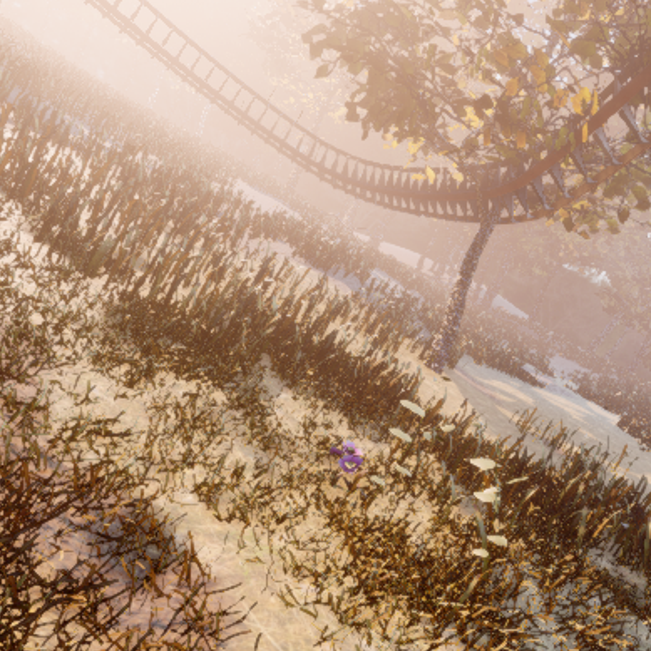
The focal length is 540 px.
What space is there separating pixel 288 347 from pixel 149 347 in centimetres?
423

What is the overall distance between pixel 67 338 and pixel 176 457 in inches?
101

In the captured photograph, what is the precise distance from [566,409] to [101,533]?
27.2m

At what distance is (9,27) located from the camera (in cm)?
4492

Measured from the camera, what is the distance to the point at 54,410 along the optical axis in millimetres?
6382

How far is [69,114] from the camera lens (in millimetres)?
25597

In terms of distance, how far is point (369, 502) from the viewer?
28.7ft

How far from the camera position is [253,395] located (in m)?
10.2

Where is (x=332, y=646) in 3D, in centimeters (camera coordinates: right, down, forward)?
(7, 306, 485)

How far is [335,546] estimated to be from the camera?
6.70 m

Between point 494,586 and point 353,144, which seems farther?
point 353,144

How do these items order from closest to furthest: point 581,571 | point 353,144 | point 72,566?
point 72,566, point 581,571, point 353,144

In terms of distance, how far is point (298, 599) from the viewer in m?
5.45

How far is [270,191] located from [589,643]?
4627cm

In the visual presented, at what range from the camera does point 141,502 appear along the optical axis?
5577mm

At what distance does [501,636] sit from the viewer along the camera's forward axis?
6.31 meters

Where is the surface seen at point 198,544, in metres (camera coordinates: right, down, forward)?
(-1.40, 2.44, 5.78)

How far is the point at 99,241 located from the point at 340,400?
246 inches

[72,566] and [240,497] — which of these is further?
[240,497]

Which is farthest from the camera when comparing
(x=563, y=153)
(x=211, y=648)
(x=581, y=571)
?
(x=563, y=153)

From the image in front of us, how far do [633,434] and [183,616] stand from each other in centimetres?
2920

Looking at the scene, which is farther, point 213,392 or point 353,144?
point 353,144

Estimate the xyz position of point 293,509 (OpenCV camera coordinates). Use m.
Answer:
(-0.45, 2.67, 7.51)
